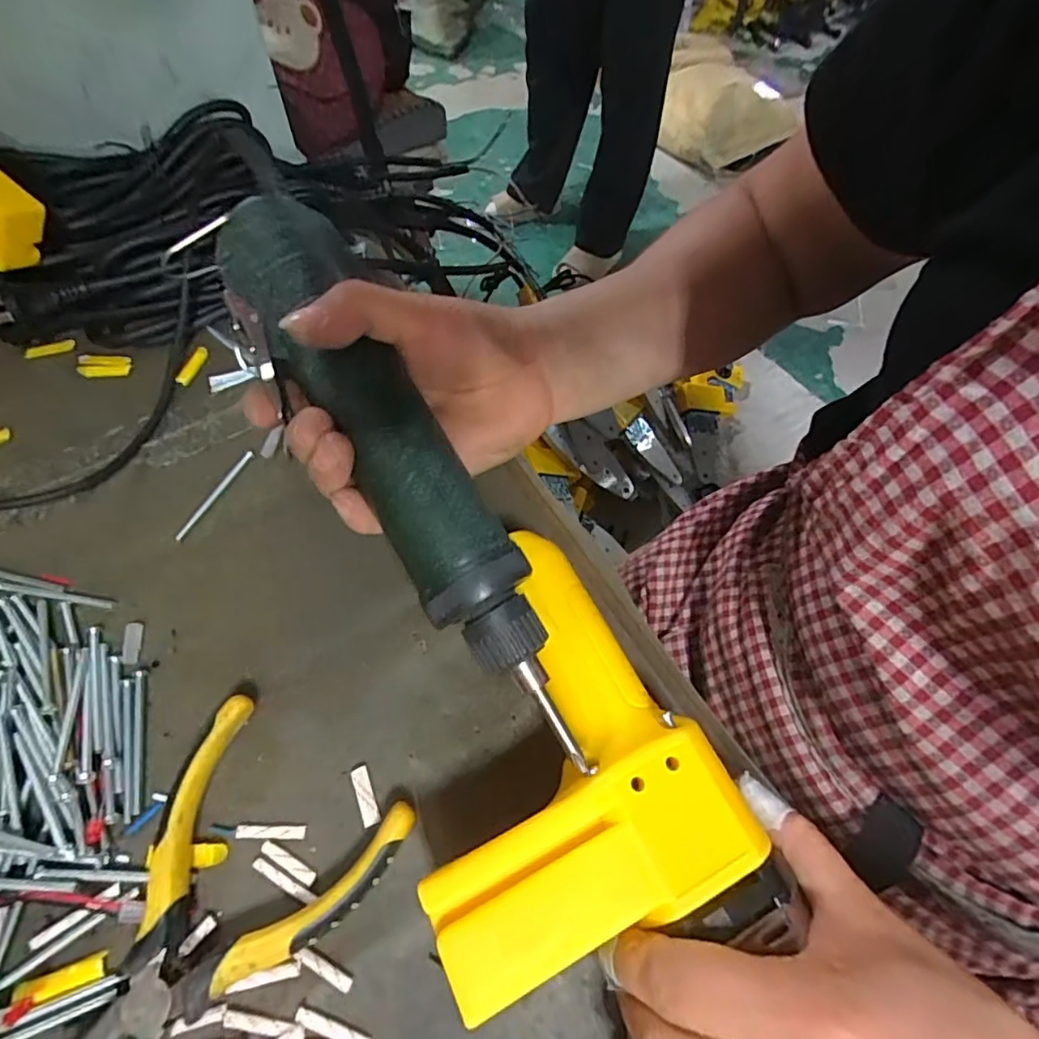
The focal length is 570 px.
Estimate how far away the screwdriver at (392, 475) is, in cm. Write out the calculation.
Opposite edges: (255, 195), (585, 773)
True size across the view ≈ 25.7 cm
Apparent size = √((585 - 255)² + (773 - 195)²) = 666 px
Depth = focal length · true size / apparent size = 570 · 25.7 / 666 = 22.0 cm
